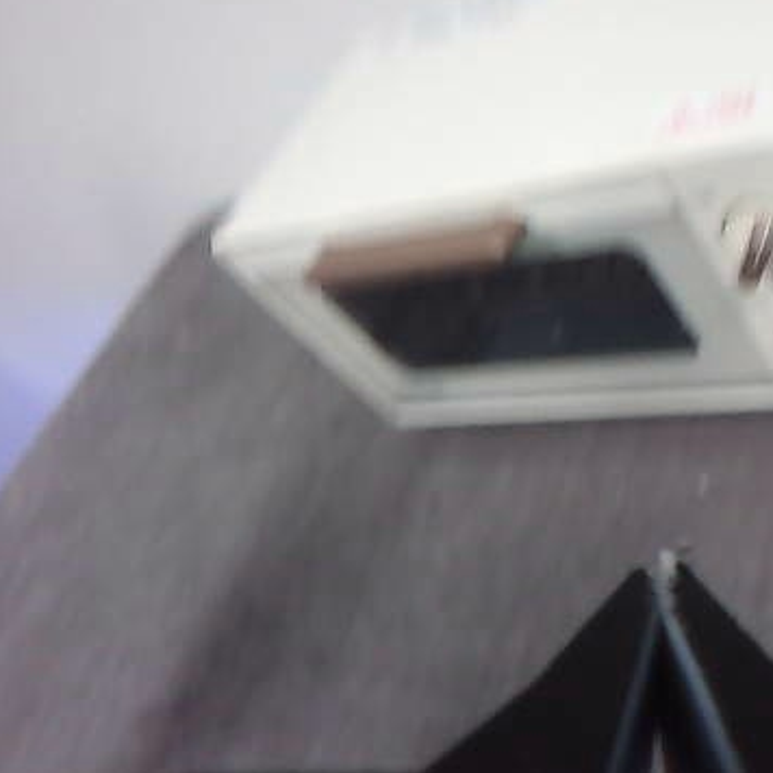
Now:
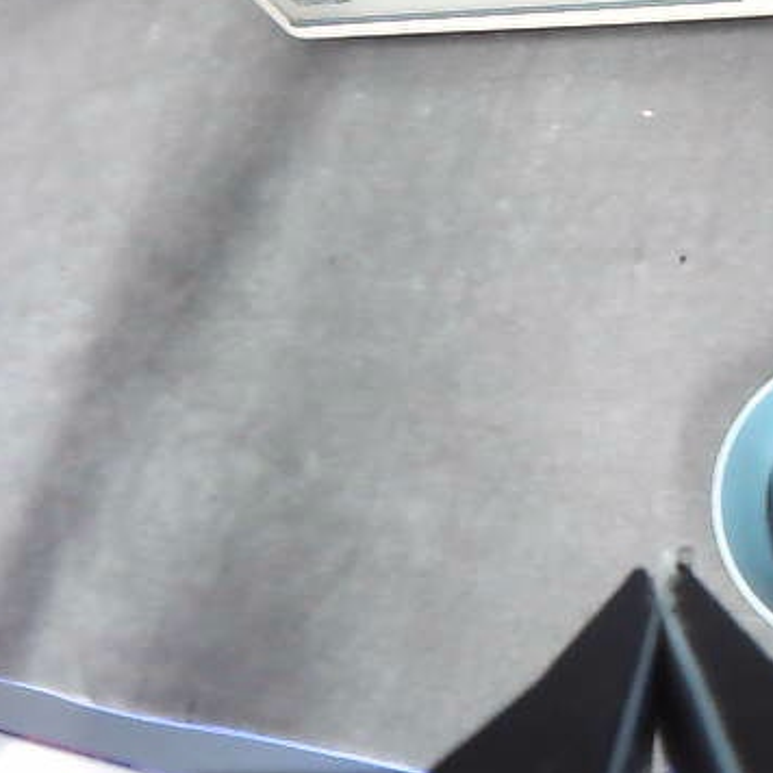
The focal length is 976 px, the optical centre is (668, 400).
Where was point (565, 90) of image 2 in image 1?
[630, 463]
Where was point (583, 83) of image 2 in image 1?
[646, 458]
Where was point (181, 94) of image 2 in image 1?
[295, 467]
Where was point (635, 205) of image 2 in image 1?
hidden
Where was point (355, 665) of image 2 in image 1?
out of view
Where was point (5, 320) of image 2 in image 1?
[104, 676]
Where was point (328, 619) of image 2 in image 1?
out of view
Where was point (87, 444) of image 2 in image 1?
out of view
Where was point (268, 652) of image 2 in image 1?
out of view
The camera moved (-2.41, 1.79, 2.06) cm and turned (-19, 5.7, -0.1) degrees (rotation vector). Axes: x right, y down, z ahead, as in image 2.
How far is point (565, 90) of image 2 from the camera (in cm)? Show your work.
Match in image 1: (630, 463)
Lens distortion: small
Corrected for the turn = (630, 463) rotated by (19, -5.7, 0.1) degrees = (528, 131)
Shift in y = 131 - 90 = 41 px
Pixels from centre = 131 - 400 = -269 px
Depth = (focal length · move down - pixels from centre · move ahead) / shift = (976 · 1.79 - (-269) · 2.06) / 41 = (1747.04 - (-554.14)) / 41 = 2301.18 / 41 = 56.1 cm
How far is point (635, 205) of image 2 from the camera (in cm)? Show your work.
Match in image 1: hidden, so can't triangulate
Depth by eye ≈ 50.9 cm
